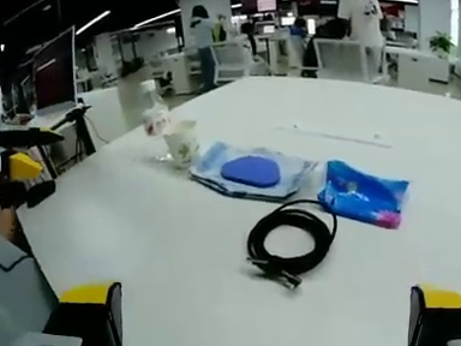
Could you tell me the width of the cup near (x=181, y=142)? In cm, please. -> 5.9 cm
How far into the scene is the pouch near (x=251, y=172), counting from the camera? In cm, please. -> 43.8 cm
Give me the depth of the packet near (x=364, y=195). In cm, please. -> 35.4 cm
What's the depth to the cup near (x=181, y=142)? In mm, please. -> 459 mm
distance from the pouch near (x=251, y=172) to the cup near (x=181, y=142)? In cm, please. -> 14.7 cm
